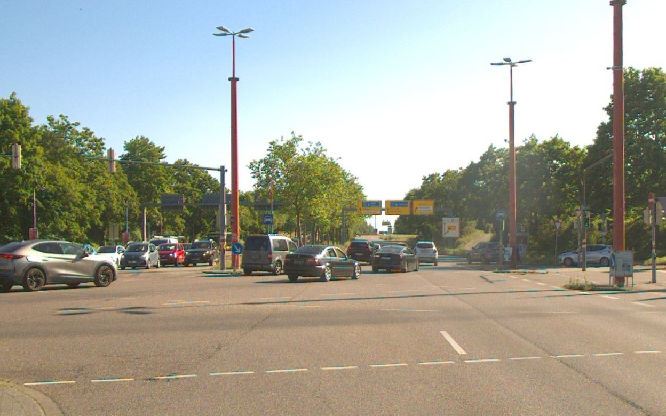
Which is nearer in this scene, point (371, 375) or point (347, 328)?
point (371, 375)

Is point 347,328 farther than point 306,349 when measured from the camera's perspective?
Yes

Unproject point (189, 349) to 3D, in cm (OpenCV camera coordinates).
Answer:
(-211, 198, 1270)

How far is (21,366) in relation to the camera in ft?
36.3

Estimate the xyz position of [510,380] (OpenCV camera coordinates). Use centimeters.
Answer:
(207, 191, 990)

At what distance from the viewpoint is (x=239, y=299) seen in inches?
911

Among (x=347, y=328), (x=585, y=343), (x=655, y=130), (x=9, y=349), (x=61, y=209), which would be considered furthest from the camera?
(x=61, y=209)

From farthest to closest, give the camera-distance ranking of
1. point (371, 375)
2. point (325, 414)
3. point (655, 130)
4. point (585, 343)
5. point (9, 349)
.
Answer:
point (655, 130)
point (585, 343)
point (9, 349)
point (371, 375)
point (325, 414)

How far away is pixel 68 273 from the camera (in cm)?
2905

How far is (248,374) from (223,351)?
2.04 m

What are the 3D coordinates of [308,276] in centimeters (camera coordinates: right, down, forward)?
(-99, 256, 3415)

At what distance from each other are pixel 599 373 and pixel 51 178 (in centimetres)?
7253

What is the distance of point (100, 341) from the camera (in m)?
13.6

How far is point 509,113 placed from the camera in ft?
180

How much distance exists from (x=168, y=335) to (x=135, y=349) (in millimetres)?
1813

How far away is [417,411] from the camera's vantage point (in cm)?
805

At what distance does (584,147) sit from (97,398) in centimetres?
6744

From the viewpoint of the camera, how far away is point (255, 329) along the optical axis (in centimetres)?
1540

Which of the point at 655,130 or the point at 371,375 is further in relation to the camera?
the point at 655,130

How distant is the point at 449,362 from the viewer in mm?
11390

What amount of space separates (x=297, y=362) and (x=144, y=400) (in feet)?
10.3

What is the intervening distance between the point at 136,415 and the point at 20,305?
14775 mm

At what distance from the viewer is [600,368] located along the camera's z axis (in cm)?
1085
